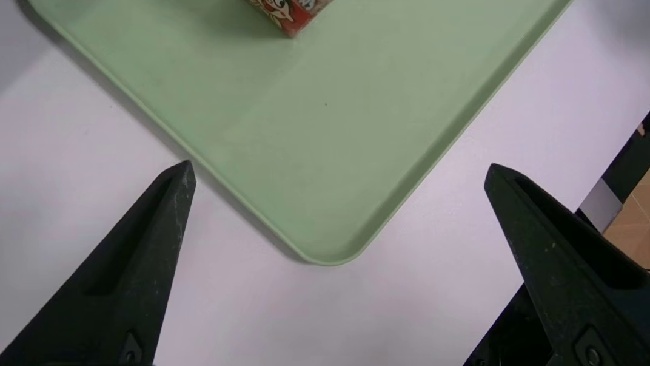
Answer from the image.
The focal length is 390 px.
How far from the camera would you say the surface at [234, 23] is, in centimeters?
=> 25.4 cm
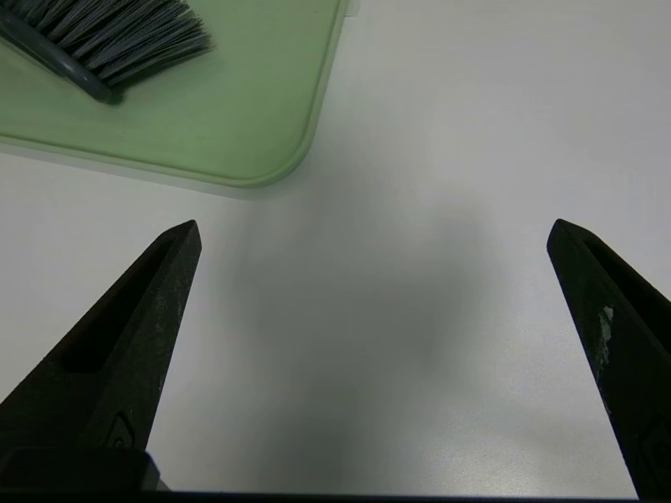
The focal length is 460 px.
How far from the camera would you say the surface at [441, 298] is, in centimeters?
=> 21.1 cm
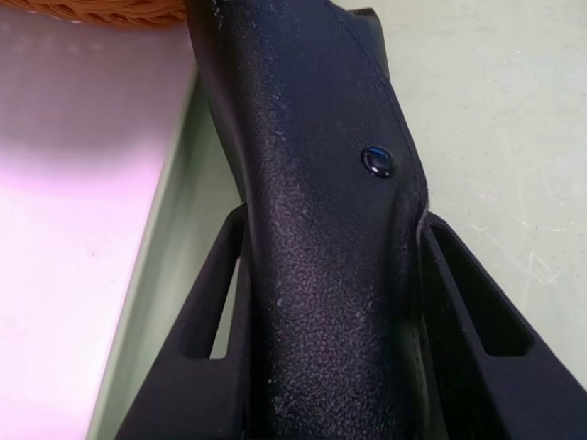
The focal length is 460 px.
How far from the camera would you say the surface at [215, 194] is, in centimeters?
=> 17.0 cm
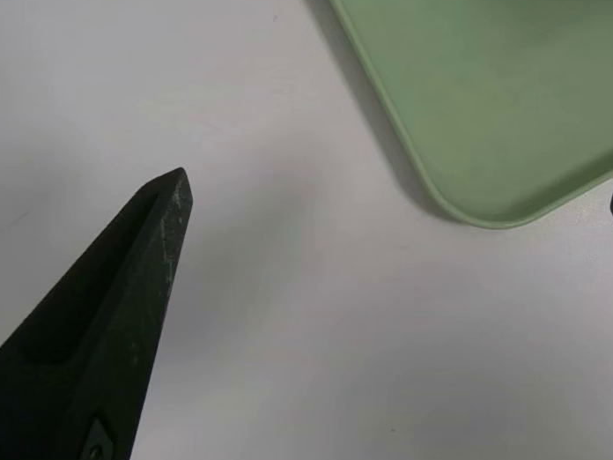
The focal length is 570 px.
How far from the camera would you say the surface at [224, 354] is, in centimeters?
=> 23.7 cm
